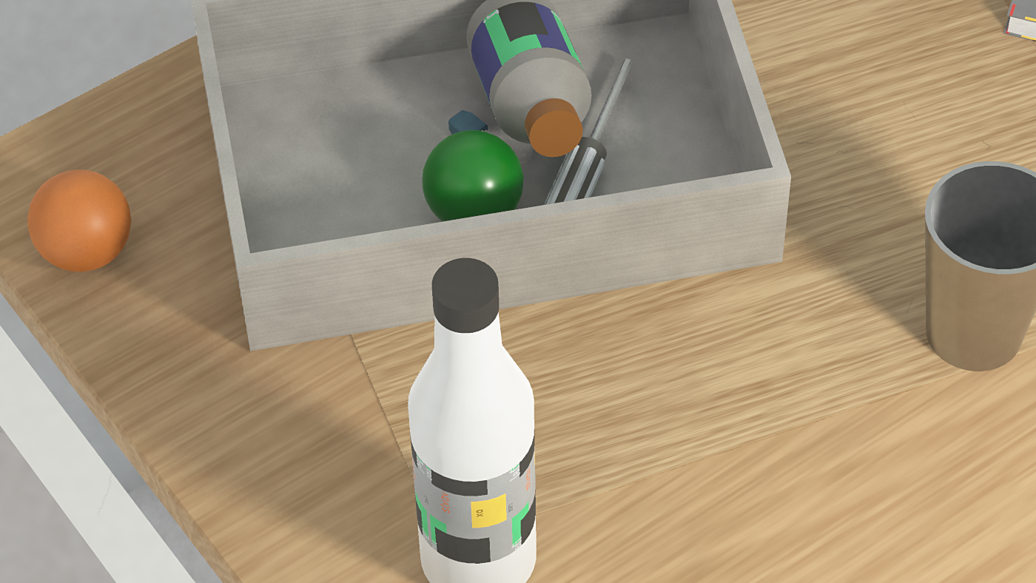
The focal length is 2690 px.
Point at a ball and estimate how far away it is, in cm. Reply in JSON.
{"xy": [79, 220], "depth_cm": 146.6}
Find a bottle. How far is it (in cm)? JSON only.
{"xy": [530, 73], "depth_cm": 148.9}
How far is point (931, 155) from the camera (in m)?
1.549
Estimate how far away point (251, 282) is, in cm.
142.5
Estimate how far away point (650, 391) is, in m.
1.453
